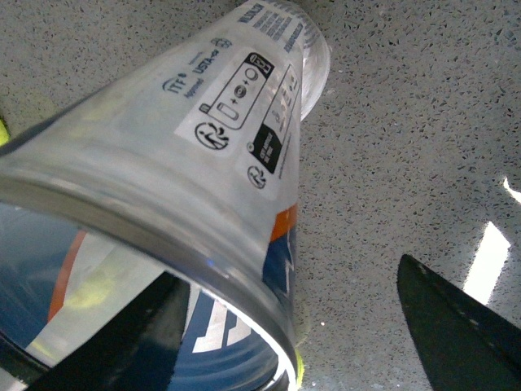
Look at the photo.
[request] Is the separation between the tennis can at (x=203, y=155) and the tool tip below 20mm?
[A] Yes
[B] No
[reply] B
